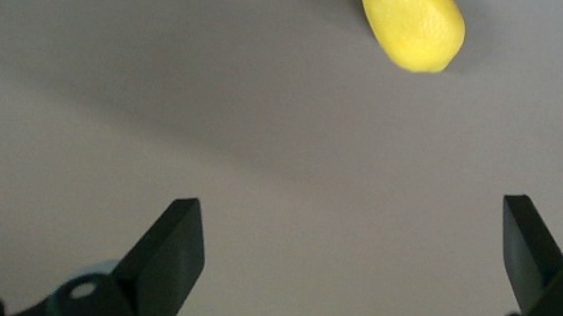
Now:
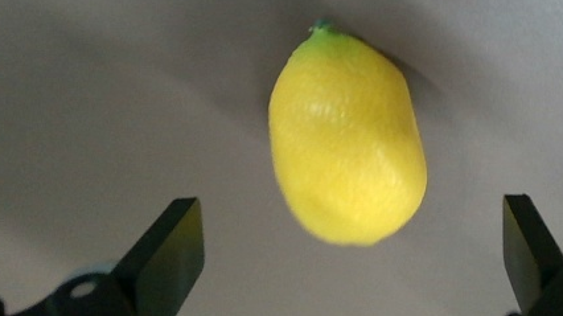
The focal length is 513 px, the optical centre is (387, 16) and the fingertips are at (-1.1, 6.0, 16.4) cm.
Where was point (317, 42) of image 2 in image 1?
out of view
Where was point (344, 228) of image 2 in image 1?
[421, 57]
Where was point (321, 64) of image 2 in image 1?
out of view
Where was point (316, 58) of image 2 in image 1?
out of view
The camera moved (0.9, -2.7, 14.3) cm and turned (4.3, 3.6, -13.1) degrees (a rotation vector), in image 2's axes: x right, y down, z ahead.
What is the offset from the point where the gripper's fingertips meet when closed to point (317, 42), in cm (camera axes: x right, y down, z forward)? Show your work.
Match in image 1: out of view, so can't triangulate
Estimated depth ≈ 21.0 cm
Right of the camera = (x - centre x) · depth / focal length = (317 - 387) · 21.0 / 513 = -2.9 cm
Down from the camera = (y - centre y) · depth / focal length = (42 - 16) · 21.0 / 513 = 1.1 cm
From the fingertips = (right, down, depth) - fingertips = (-2.9, 1.1, 21.0) - (-1.1, 6.0, 16.4) = (-1.8, -4.9, 4.6) cm
If I closed now, would that point be between the fingertips? no
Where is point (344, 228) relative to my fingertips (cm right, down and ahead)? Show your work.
Match in image 1: (421, 57)
Lens distortion: small
Without the rotation = (421, 57) rotated by (-4.3, -3.6, 13.1) degrees = (374, 99)
Parallax in y = 99 - 228 = -129 px
Pixels from centre = 99 - 16 = 83 px
Depth = (focal length · move down - pixels from centre · move ahead) / parallax = (513 · (-2.7) - 83 · 14.3) / (-129) = (-1385.1 - 1186.9) / (-129) = -2572 / (-129) = 19.9 cm
Right of the camera = (x - centre x) · depth / focal length = (344 - 387) · 19.9 / 513 = -1.7 cm
Down from the camera = (y - centre y) · depth / focal length = (228 - 16) · 19.9 / 513 = 8.2 cm
From the fingertips = (right, down, depth) - fingertips = (-1.7, 8.2, 19.9) - (-1.1, 6.0, 16.4) = (-0.6, 2.2, 3.5) cm
If I closed now, would that point be between the fingertips? no
